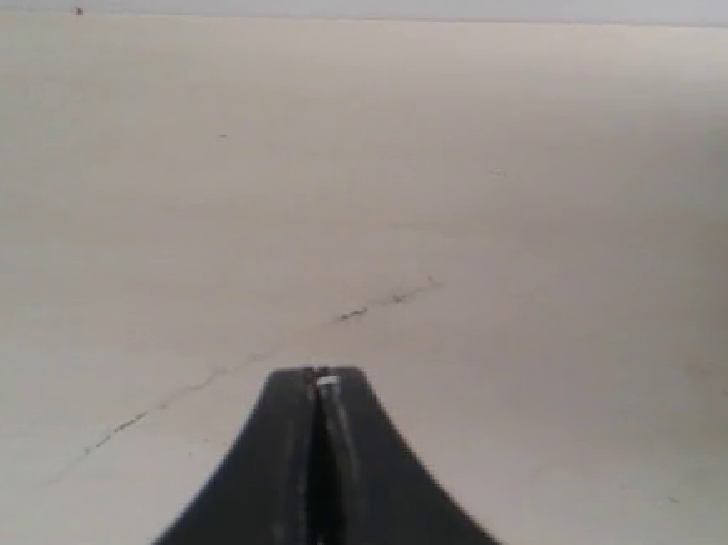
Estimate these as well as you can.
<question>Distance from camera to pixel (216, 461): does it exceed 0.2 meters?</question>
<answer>yes</answer>
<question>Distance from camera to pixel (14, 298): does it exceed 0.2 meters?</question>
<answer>yes</answer>
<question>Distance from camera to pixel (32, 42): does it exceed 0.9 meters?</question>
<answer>no</answer>
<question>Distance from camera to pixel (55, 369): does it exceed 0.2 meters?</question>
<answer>yes</answer>
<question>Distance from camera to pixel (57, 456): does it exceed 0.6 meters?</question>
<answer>no</answer>
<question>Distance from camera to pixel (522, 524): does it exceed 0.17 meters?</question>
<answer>yes</answer>
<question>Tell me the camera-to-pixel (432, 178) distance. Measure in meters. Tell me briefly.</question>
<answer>That's 0.474 meters.</answer>
